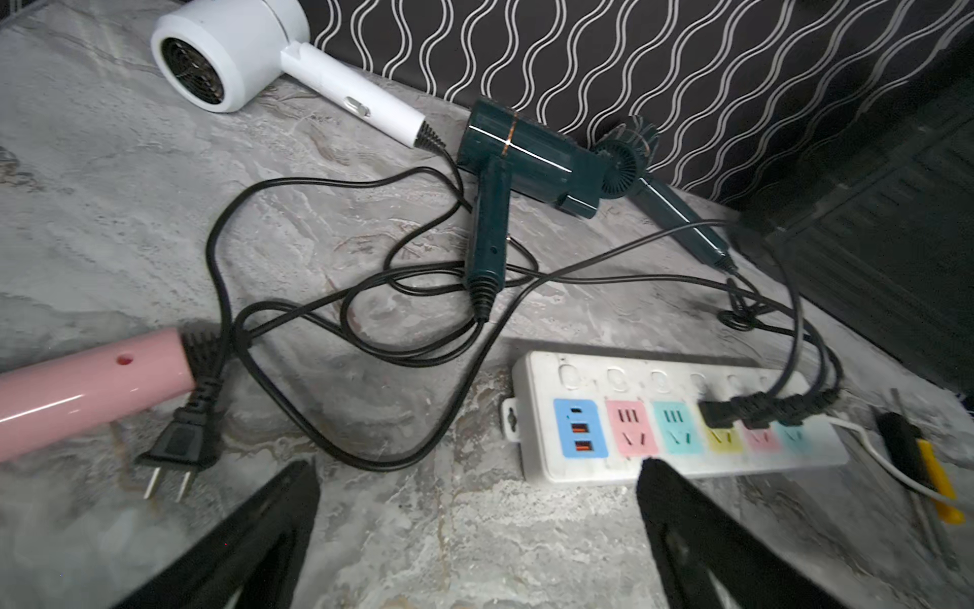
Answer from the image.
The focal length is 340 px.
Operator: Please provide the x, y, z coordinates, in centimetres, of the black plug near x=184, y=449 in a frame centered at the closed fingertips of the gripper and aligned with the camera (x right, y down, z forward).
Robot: -13.8, 2.0, 6.4
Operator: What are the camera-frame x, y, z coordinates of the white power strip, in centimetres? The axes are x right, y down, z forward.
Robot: 7.9, 7.9, 23.0
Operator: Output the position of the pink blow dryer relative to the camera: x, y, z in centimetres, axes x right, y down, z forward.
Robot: -16.5, 4.2, 14.7
